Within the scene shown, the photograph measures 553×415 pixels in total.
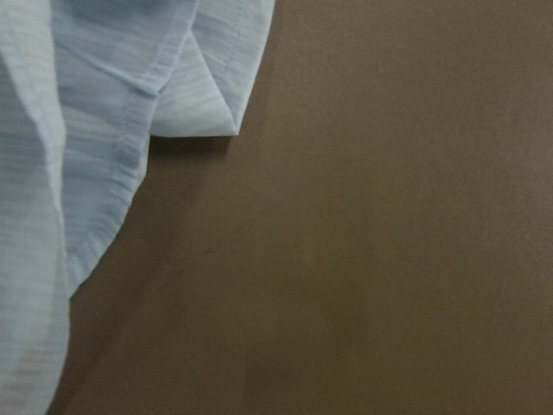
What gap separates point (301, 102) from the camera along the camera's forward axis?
0.186 m

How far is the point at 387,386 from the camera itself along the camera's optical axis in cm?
18.3

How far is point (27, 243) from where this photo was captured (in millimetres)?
150

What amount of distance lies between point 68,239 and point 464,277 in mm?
180

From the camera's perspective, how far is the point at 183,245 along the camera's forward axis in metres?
0.168

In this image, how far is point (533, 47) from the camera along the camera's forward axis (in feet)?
0.733

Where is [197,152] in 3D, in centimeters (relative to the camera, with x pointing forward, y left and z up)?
(17.3, 3.5, 2.3)

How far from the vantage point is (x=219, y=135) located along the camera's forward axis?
6.64 inches

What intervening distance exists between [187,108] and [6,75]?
0.215ft

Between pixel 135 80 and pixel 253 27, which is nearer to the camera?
pixel 135 80

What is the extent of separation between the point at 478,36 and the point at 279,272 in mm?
166

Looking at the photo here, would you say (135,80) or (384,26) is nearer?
(135,80)

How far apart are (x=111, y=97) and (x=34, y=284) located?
7.8 centimetres

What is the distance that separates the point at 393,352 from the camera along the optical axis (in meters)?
0.185

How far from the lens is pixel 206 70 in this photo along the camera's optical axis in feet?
0.570

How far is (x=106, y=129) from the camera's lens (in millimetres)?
156

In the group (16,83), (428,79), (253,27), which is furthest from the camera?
(428,79)

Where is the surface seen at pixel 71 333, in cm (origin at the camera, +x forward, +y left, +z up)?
(15.4, 8.0, -4.9)

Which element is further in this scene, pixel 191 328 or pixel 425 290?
pixel 425 290

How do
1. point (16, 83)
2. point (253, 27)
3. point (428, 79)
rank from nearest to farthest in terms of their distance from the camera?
1. point (16, 83)
2. point (253, 27)
3. point (428, 79)

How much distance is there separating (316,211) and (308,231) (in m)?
0.010

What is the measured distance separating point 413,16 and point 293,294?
15.3cm

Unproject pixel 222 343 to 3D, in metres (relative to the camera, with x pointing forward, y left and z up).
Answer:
(0.167, 0.023, -0.058)
